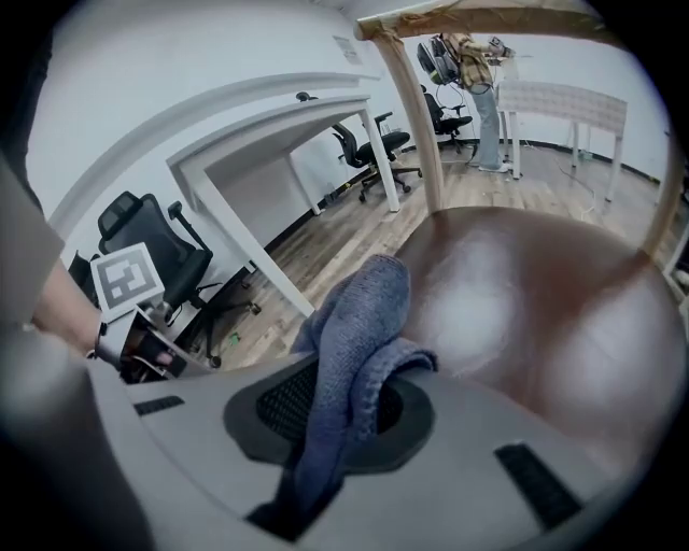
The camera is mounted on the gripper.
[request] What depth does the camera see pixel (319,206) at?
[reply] 1730 mm
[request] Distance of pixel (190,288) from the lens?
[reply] 647 mm
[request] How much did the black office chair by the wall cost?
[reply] Can't tell from the photo.
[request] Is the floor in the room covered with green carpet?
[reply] No, the floor has a wood-plank look.
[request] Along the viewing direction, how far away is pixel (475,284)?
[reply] 110 mm
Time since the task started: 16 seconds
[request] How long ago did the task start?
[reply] The task started 16 seconds ago.
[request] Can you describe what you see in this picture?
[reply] A bluish-grey fabric item is held at your gripper above a chair with a shiny brown seat, in a white-walled room with tables, black office chairs and a person standing in the background.
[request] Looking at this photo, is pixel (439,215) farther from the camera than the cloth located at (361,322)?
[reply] yes
